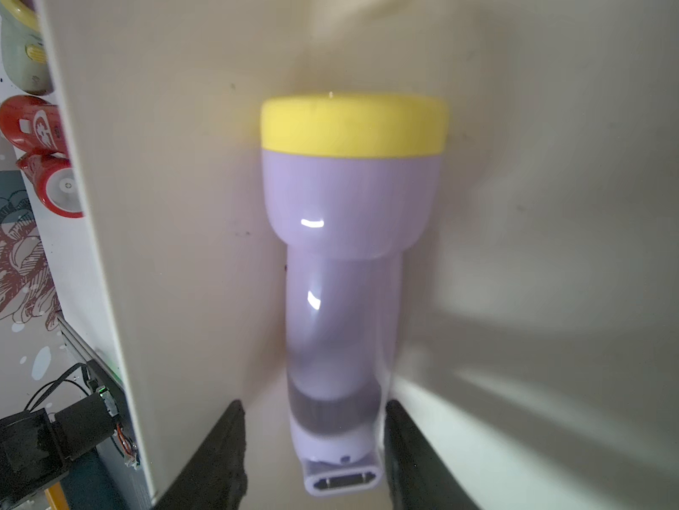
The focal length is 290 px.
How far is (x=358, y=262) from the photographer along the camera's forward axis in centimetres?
7.3

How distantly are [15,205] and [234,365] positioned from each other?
0.714 m

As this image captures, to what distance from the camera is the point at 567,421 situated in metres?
0.089

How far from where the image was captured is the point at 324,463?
0.095m

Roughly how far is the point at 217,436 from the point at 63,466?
447mm

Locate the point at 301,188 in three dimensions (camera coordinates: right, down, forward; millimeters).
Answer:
(-9, -14, 64)

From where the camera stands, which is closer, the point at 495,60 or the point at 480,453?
the point at 495,60

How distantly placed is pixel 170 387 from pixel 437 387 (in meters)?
0.091

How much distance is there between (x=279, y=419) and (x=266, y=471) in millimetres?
20

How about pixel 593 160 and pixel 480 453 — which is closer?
pixel 593 160

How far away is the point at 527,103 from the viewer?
0.232 ft

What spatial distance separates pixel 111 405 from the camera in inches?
14.80

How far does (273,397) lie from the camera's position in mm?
106

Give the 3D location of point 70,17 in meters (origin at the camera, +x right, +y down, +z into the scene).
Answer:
(-0.047, -0.039, 0.046)

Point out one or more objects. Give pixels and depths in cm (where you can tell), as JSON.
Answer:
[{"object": "lilac flashlight", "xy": [345, 247], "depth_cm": 6.8}, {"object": "cream tray", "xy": [174, 247]}]

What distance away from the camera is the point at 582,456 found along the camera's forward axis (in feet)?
0.295

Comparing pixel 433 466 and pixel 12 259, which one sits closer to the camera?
pixel 433 466

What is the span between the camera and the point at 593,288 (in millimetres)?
75
